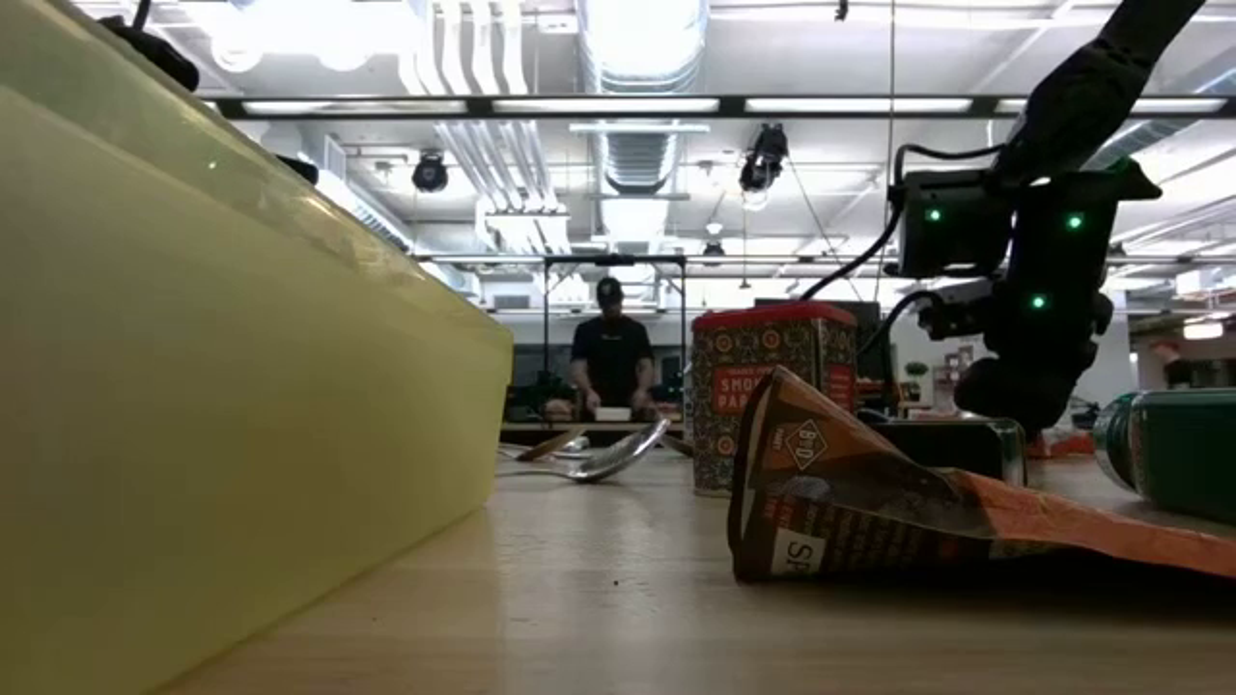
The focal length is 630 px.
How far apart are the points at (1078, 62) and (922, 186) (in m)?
0.116
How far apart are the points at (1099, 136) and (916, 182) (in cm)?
10.8
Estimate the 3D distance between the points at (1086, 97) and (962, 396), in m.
0.204
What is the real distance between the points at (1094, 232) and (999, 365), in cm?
10.2
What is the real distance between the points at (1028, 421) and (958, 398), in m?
0.043
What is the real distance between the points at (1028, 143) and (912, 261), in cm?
10.0
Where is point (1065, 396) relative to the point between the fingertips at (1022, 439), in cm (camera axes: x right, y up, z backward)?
-3.6, 4.3, 10.0
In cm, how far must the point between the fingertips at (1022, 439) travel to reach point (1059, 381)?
11.7
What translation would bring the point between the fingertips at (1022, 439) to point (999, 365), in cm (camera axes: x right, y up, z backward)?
-6.6, 6.2, 7.8
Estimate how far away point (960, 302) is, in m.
0.480
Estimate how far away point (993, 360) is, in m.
0.446
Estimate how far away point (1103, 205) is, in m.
0.399
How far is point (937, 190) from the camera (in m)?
0.443
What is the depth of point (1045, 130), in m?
0.403
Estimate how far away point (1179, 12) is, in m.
0.406
